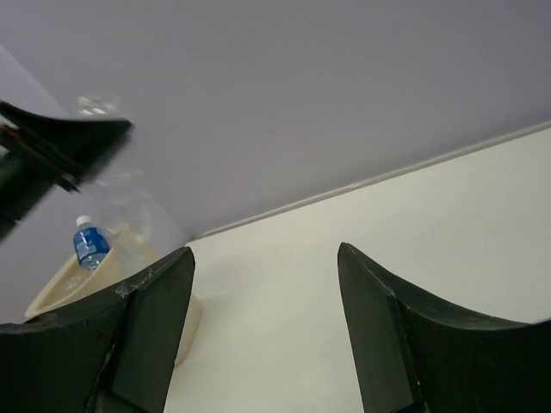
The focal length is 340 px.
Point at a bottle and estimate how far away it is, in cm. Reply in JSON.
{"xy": [90, 244], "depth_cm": 68.1}
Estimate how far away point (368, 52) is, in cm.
65.0
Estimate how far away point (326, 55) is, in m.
0.678
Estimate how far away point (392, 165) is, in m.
0.798
